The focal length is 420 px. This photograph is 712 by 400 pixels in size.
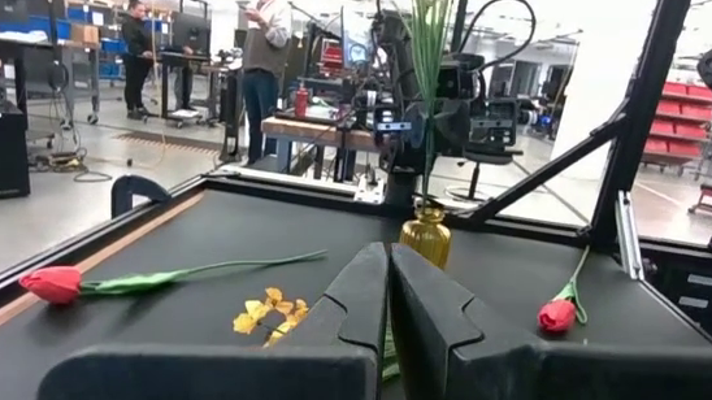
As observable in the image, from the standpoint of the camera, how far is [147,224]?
62.3 cm

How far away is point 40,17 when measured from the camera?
3847 millimetres

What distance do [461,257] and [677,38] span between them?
0.471 m

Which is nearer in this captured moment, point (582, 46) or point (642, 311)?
point (642, 311)

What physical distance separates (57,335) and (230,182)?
18.32 inches

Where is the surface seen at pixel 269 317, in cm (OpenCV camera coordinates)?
(-8.8, 11.9, 42.8)

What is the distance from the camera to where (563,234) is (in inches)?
29.56

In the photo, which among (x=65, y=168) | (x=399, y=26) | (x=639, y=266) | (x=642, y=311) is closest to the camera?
(x=642, y=311)

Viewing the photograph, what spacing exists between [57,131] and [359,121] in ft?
13.204

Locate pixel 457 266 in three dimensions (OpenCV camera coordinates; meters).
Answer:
(0.146, 0.096, 0.607)

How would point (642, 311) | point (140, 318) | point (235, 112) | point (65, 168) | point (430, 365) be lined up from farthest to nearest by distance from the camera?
1. point (235, 112)
2. point (65, 168)
3. point (642, 311)
4. point (140, 318)
5. point (430, 365)

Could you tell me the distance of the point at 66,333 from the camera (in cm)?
37.7

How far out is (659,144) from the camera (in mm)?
4806

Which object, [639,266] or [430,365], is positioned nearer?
[430,365]

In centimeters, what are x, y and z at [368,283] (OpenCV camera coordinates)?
(0.2, 1.6, 8.0)

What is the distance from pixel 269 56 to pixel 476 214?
2.916 metres

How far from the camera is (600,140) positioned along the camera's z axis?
704 millimetres

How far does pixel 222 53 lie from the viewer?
4.823 meters

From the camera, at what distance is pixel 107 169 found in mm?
3671

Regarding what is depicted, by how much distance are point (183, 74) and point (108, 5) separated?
3.490 feet

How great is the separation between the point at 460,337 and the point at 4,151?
368.1cm

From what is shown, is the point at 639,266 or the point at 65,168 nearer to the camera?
the point at 639,266

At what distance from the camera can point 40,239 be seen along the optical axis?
2410mm
